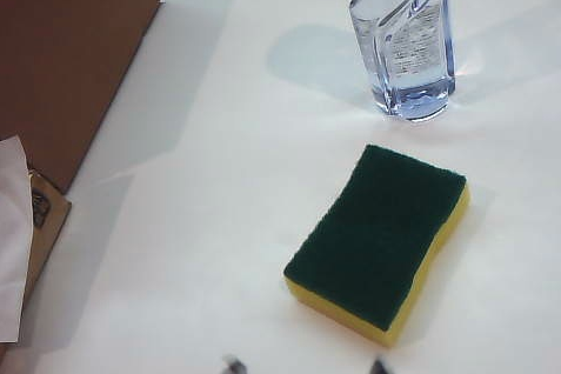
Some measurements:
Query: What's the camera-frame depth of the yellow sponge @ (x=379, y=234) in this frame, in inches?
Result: Estimated at 12 in.
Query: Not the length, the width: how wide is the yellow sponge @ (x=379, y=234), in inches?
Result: Just about 3 in.
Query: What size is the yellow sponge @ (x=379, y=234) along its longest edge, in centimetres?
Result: Looks like 11 cm.
